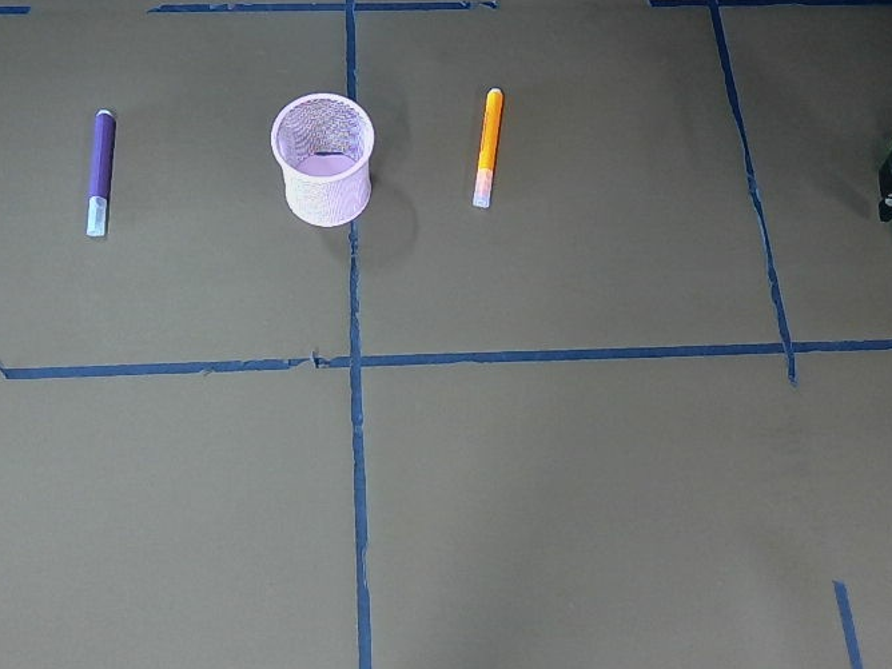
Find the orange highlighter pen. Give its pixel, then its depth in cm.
(493, 106), 94.5 cm
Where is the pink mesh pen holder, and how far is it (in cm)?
(322, 142), 91.1 cm
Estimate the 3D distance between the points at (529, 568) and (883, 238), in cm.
48.2
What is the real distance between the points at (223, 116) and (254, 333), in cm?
23.4
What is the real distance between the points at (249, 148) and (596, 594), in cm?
52.3
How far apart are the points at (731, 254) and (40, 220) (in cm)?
66.4
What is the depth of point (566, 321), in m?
0.86
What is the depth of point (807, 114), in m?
0.97
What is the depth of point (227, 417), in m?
0.81
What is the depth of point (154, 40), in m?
0.97
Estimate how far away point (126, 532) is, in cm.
76.7
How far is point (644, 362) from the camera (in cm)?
84.6
